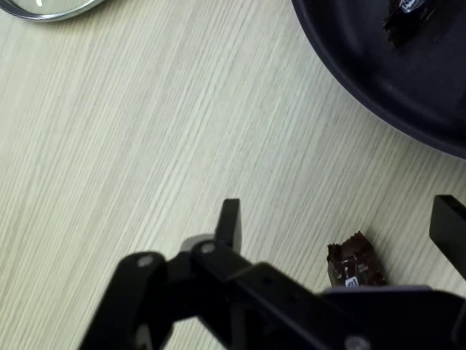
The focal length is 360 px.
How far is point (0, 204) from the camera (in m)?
0.34
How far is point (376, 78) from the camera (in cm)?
23.2
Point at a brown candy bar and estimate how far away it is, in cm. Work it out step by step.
Position in the image: (356, 262)
Opposite edges: (328, 273), (378, 256)
Span in the image = √((378 - 328)² + (273 - 256)²) = 53 px
True span ≈ 3.3 cm
Distance = focal length × true span / span in the image = 360 × 3.3 / 53 = 22.4 cm
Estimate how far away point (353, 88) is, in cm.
18.8
